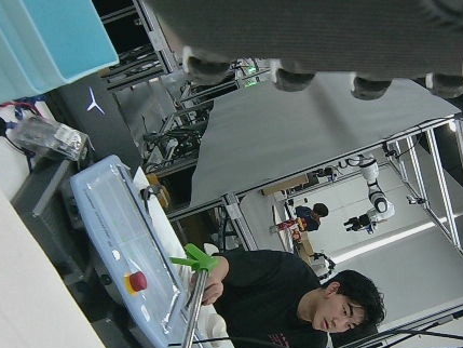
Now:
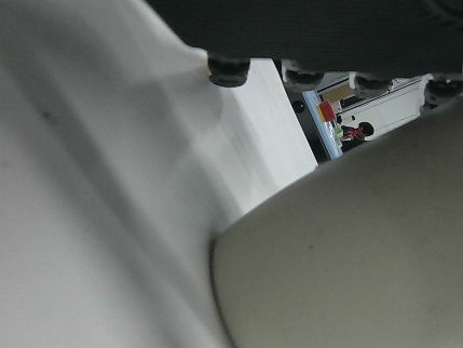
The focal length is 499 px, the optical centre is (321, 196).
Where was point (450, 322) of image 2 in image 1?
out of view
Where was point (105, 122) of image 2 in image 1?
out of view
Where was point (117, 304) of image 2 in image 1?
out of view
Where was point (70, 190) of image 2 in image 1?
out of view
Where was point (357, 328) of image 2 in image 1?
out of view
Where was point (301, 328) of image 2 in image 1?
out of view
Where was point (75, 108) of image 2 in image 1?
out of view
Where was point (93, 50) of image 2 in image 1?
out of view
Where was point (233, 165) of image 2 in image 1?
out of view
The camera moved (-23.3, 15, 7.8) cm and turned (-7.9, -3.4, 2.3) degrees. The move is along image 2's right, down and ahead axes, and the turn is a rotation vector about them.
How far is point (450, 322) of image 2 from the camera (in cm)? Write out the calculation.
In image 1: out of view, so can't triangulate
Depth by eye: about 12.1 cm
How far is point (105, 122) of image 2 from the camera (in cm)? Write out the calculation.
In image 1: out of view, so can't triangulate
Depth by eye: about 12.7 cm
